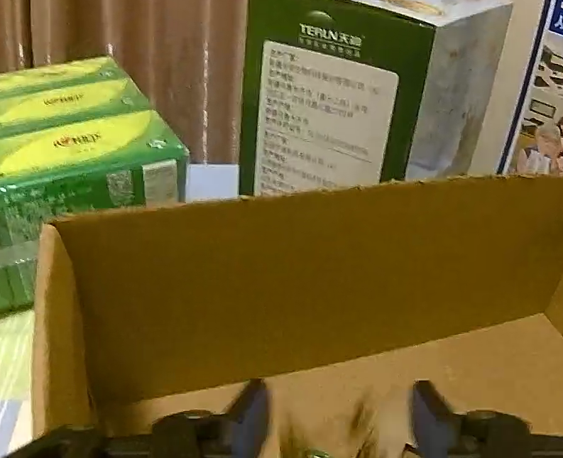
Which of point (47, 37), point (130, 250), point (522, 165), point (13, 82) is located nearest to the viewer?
point (130, 250)

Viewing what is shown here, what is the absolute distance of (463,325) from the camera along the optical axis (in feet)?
1.15

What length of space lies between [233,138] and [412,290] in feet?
3.64

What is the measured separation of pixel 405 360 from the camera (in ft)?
1.09

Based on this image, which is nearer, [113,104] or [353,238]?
[353,238]

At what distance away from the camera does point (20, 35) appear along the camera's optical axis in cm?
114.8

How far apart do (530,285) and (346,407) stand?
0.16 meters

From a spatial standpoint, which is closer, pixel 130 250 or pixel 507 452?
pixel 507 452

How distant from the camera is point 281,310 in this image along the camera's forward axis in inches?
11.05

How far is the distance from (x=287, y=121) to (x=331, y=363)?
16.0 centimetres

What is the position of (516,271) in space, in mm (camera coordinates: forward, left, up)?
(333, -158, -28)

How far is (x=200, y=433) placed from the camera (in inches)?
3.83

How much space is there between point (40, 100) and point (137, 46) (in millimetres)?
912

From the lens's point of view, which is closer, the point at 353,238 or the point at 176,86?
the point at 353,238

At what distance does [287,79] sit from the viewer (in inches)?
13.16

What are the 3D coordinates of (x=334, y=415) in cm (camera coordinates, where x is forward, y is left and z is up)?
(29.3, -2.9, -10.7)

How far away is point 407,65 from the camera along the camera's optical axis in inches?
11.33

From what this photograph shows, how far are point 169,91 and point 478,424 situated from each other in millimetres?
1312

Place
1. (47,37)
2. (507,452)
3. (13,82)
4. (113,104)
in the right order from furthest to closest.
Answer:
(47,37), (13,82), (113,104), (507,452)

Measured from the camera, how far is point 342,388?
1.016ft

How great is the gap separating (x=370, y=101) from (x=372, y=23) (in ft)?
0.16

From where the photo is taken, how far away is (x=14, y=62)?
1199 mm

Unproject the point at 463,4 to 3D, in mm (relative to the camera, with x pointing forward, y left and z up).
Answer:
(359, -132, 172)
